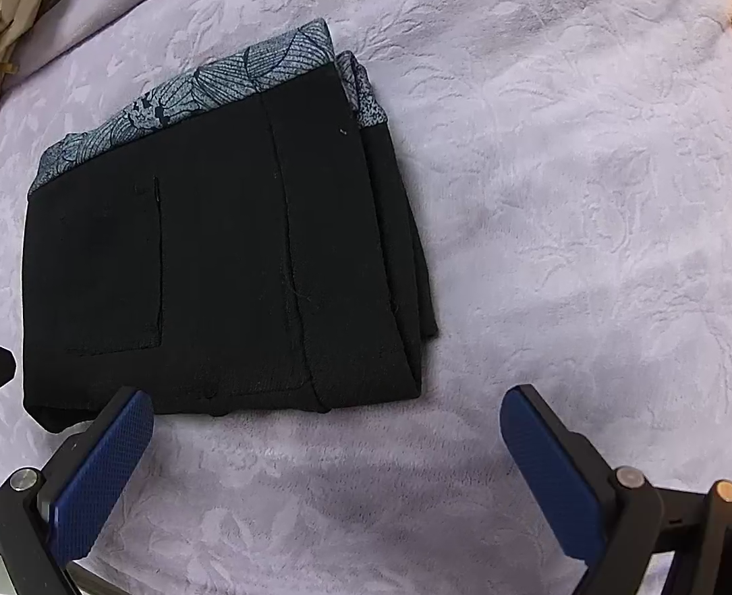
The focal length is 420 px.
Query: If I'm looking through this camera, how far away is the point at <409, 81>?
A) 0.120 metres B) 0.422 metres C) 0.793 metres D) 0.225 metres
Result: D) 0.225 metres
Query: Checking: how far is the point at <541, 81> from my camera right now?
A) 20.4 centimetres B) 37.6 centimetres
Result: A) 20.4 centimetres
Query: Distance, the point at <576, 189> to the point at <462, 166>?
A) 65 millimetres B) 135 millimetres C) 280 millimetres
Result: A) 65 millimetres
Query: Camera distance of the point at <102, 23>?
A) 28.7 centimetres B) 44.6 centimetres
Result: A) 28.7 centimetres
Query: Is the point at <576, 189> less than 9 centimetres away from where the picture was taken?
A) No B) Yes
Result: A) No
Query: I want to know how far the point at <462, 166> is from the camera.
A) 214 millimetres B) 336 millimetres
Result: A) 214 millimetres
